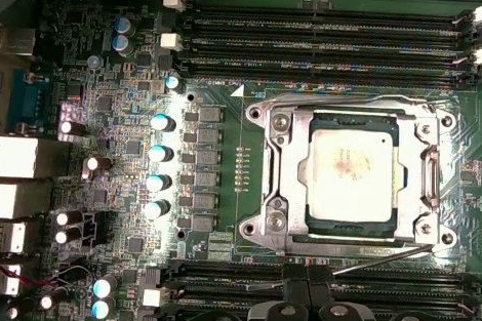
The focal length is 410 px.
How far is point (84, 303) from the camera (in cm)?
18.9
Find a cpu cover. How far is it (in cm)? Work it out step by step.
Location: (281, 177)
Edges: (262, 174), (440, 177)
Size in pixels = √((440 − 262)² + (177 − 174)²) = 178 px
Real size ≈ 8.4 cm
Depth = focal length × real size / size in pixels = 410 × 8.4 / 178 = 19.3 cm
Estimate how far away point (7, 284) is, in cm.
17.5
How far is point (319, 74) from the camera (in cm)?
19.8
